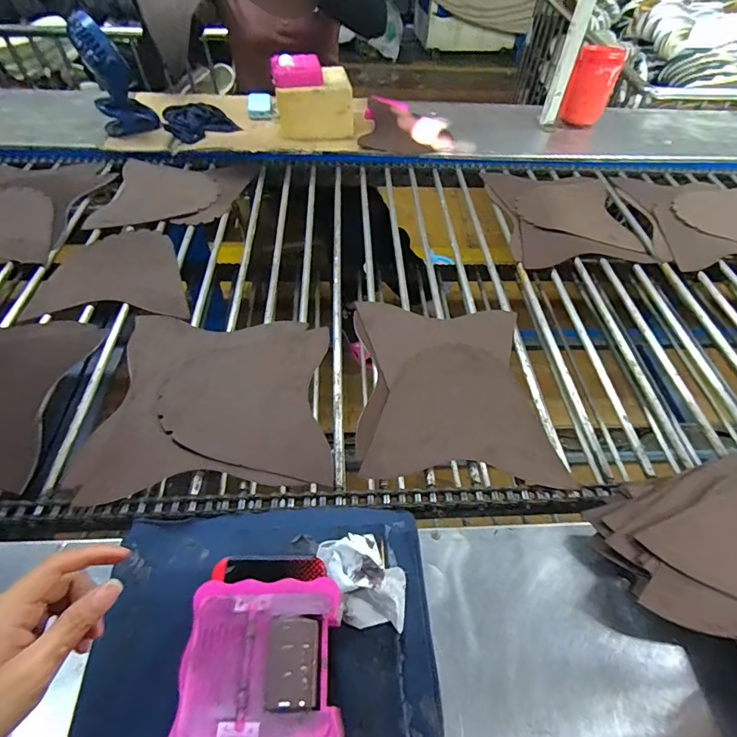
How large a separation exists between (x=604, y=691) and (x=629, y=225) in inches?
33.64

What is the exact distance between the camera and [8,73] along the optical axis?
1.41 metres

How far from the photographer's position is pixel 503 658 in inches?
16.76

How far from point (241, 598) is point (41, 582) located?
126 millimetres

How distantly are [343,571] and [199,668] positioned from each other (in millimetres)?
153

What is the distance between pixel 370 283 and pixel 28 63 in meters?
1.48

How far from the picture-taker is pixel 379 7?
0.98 m

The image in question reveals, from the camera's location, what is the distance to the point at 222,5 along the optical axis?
115.8 cm

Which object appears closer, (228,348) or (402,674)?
(402,674)

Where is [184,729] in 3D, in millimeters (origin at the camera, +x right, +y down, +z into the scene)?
(-116, 226, 280)

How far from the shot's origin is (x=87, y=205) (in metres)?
0.89

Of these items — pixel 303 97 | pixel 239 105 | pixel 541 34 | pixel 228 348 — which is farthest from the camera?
pixel 541 34

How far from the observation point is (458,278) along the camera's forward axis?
814 mm

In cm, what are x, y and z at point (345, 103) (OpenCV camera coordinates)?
(-5.3, -60.4, 101.8)

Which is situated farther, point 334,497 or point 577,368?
point 577,368

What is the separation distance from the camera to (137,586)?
42.9 cm

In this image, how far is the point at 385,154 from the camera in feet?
3.47

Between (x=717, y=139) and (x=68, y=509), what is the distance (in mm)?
1659

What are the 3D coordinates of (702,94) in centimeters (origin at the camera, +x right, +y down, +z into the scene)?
(98.8, -81.1, 132.2)

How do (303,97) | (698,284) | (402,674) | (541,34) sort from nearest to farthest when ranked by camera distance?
(402,674), (698,284), (303,97), (541,34)

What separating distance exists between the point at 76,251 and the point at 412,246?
0.61 meters

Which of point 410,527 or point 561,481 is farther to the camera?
point 561,481

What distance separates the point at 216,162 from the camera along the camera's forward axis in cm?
100.6
